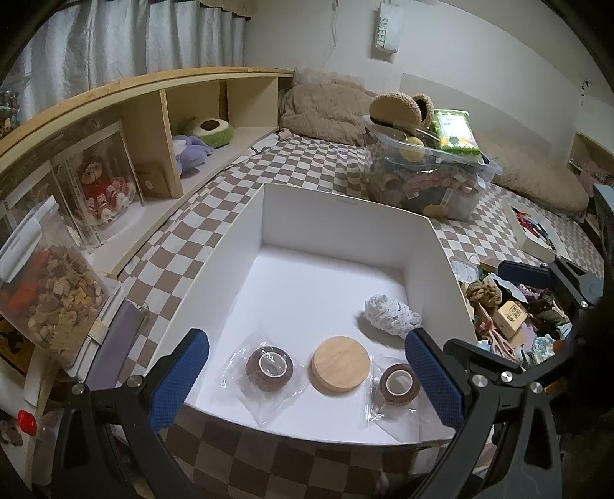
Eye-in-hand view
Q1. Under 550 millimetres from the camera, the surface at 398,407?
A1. yes

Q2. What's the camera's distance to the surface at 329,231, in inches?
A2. 14.7

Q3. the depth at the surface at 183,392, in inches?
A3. 3.1

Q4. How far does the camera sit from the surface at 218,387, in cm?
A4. 22.4

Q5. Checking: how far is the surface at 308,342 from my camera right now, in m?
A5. 0.284

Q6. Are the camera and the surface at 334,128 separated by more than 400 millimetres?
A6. yes

